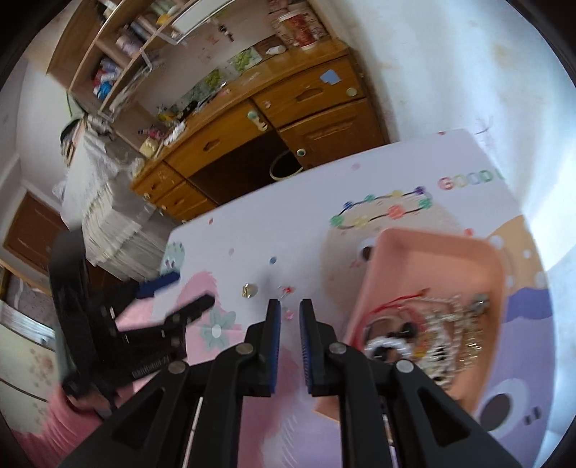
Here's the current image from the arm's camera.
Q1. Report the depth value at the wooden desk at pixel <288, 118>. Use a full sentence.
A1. The camera depth at the wooden desk at pixel <288, 118> is 25.6 inches.

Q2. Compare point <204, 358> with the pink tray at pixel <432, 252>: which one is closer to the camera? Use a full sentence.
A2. In the depth comparison of point <204, 358> and the pink tray at pixel <432, 252>, the closer one is the pink tray at pixel <432, 252>.

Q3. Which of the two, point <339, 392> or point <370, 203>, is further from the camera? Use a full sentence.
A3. In this photo, of point <339, 392> and point <370, 203>, the more distant one is point <370, 203>.

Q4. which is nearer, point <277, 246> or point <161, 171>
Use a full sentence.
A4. Checking point <277, 246> against point <161, 171>, the one with less depth is point <277, 246>.

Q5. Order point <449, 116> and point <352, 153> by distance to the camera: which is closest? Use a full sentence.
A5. When point <449, 116> and point <352, 153> are compared by distance to the camera, the closer is point <449, 116>.

